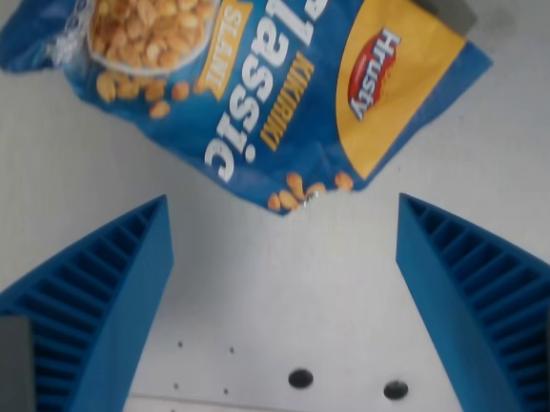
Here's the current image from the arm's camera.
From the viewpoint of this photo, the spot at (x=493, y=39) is 32.1 cm away.
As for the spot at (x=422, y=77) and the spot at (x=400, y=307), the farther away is the spot at (x=400, y=307).
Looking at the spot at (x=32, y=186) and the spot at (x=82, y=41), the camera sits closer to the spot at (x=82, y=41).
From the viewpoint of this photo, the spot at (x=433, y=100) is 30.1 cm away.
